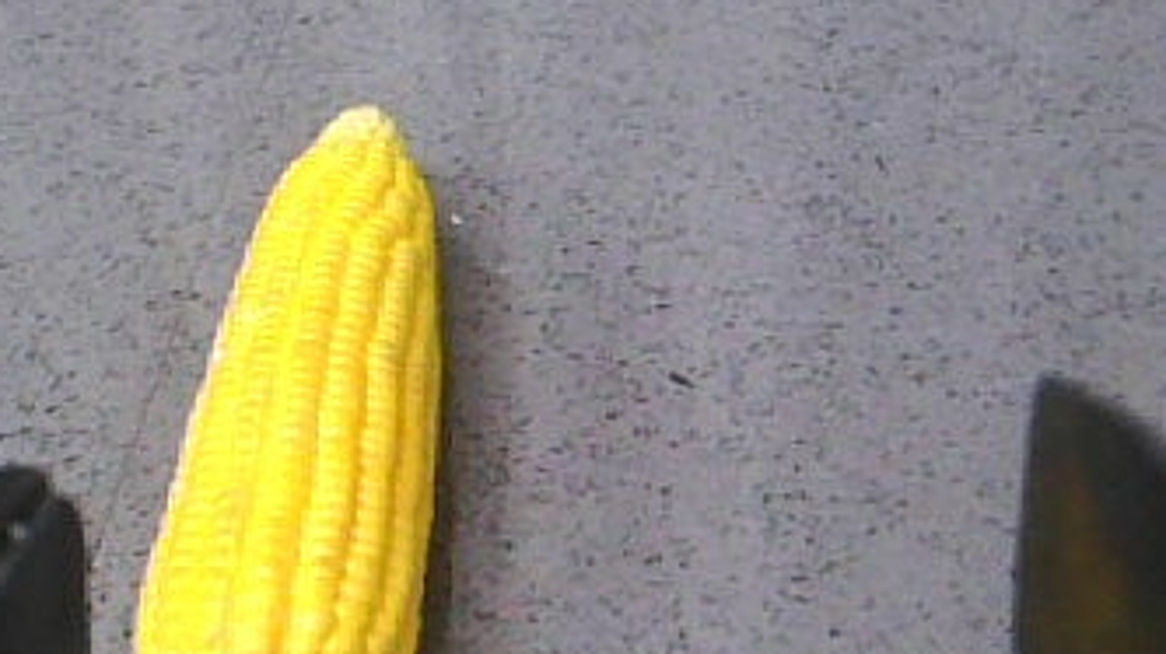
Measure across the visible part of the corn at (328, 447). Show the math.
Physical size: about 4.8 cm
Opposite edges: (190, 420), (430, 468)
Size in pixels = sqrt((430 - 190)^2 + (468 - 420)^2) = 245 px
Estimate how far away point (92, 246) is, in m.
0.445
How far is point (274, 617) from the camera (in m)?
0.299
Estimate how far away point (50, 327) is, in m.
0.420
